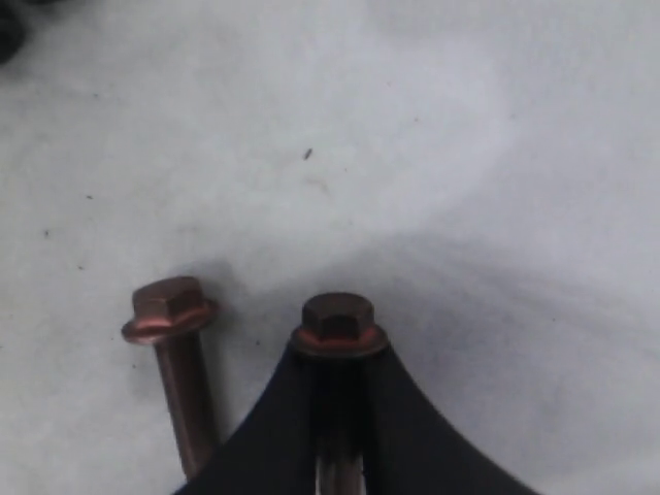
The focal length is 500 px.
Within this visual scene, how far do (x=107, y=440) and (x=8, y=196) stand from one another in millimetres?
58

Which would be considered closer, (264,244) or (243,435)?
(243,435)

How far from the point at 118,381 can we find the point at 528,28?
11.6cm

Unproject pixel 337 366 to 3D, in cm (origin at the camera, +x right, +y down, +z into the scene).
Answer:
(0.1, 2.7, 9.8)

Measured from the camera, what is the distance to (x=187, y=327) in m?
0.10

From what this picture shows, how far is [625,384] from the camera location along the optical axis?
0.385ft

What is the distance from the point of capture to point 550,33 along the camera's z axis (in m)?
0.10

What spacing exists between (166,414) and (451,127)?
0.296 feet

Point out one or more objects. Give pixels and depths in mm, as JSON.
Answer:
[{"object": "bolt", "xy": [337, 321], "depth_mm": 101}]

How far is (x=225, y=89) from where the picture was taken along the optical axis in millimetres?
104

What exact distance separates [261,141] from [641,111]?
0.08m

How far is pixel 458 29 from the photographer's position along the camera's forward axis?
10.4 centimetres

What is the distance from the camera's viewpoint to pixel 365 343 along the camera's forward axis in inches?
4.00

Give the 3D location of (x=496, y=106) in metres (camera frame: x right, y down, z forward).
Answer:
(0.034, -0.025, 0.107)

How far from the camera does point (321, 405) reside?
0.327 ft

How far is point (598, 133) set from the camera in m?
0.11
